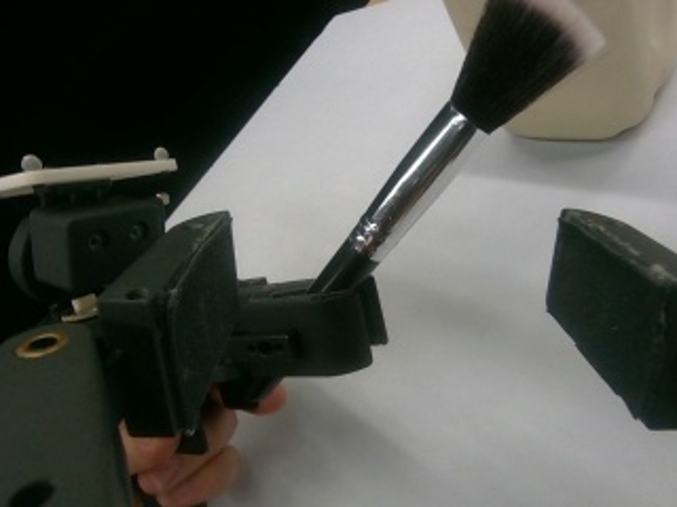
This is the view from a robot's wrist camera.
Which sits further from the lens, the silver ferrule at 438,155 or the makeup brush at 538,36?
the silver ferrule
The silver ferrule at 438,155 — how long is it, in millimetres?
45 millimetres
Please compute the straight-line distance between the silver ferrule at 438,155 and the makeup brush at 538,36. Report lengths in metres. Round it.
0.03 metres
